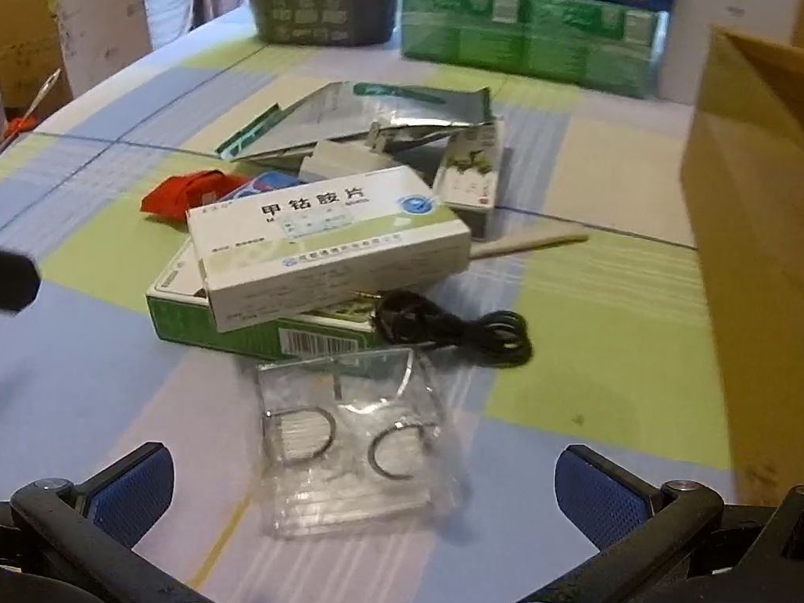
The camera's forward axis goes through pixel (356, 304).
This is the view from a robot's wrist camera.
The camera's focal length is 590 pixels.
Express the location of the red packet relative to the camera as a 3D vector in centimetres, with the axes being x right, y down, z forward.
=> (-11.6, -7.6, 36.2)
